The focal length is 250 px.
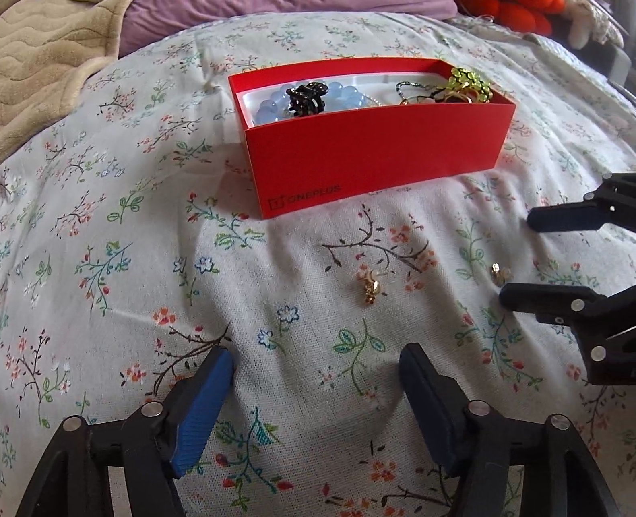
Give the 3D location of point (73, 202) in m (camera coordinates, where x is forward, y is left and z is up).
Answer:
(0.182, 0.206, 0.049)

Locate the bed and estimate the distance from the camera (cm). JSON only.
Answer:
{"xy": [117, 258], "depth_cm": 14.5}

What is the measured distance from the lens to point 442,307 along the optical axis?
0.429 ft

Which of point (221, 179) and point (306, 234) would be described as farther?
point (221, 179)

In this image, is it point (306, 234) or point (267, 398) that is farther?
point (306, 234)

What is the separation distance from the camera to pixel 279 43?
0.309 metres

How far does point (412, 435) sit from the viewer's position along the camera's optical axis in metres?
0.097

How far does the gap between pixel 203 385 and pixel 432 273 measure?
116 mm

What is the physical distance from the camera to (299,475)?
3.45 inches

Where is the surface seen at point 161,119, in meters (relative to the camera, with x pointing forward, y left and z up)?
(0.237, 0.154, 0.138)

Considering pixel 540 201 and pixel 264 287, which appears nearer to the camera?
pixel 264 287

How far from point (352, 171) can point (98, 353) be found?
16.9 cm

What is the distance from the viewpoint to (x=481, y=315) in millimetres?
127

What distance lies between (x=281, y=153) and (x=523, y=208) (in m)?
0.162

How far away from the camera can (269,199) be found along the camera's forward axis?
0.516 feet

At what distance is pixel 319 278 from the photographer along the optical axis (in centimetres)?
14.2

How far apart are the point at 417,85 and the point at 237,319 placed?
8.53 inches

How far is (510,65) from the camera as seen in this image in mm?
334
